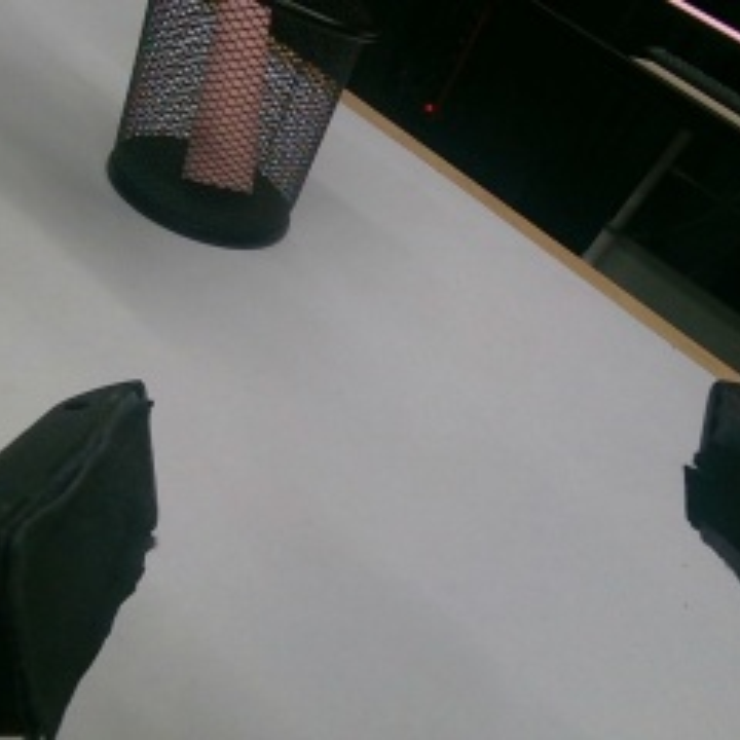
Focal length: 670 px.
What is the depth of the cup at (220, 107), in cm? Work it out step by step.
True size ≈ 7.6 cm
Edge pixels: (131, 85), (322, 133)
Size in the image = √((322 - 131)² + (133 - 85)²) = 197 px
Depth = focal length × true size / size in the image = 670 × 7.6 / 197 = 25.8 cm
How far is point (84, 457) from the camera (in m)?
0.070
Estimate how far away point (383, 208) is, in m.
0.389
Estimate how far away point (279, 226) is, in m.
0.298
